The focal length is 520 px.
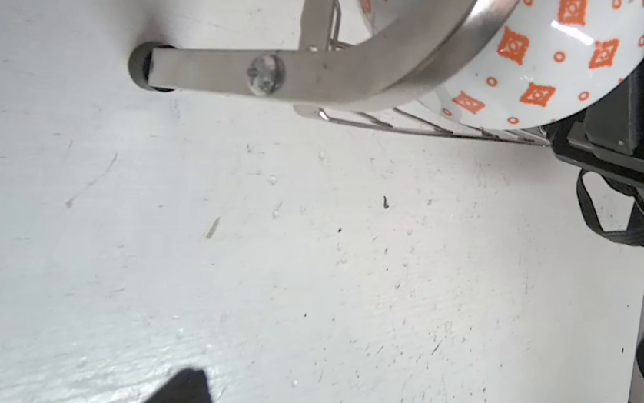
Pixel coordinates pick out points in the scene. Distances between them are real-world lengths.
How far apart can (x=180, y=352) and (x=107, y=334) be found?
1.18 inches

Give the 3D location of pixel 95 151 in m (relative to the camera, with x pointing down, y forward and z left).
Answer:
(-0.018, 0.197, 0.071)

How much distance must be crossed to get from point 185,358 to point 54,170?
87 mm

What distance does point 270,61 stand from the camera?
0.129 meters

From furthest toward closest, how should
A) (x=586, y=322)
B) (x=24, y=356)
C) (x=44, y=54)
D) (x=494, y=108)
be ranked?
(x=586, y=322)
(x=24, y=356)
(x=44, y=54)
(x=494, y=108)

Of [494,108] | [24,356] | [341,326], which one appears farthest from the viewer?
[341,326]

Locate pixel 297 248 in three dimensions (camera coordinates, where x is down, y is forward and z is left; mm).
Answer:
(19, 262, 9)

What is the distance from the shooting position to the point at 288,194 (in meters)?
0.251

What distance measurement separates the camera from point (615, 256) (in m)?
0.575

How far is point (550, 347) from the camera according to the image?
1.604 feet

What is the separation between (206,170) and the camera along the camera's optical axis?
223mm

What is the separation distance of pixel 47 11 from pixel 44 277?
7.8 centimetres

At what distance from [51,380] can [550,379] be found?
1.431ft

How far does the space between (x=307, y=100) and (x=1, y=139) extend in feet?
0.351

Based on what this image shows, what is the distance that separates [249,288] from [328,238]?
0.143 ft

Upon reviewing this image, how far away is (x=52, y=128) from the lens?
0.188 meters

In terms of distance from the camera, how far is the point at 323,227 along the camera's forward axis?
268 mm

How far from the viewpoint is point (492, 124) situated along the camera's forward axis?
0.147 metres

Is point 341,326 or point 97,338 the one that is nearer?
point 97,338

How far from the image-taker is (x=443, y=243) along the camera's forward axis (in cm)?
33.8

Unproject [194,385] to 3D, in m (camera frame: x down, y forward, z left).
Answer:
(0.028, 0.105, 0.020)

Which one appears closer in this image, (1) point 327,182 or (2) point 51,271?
(2) point 51,271

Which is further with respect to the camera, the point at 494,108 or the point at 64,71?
the point at 64,71
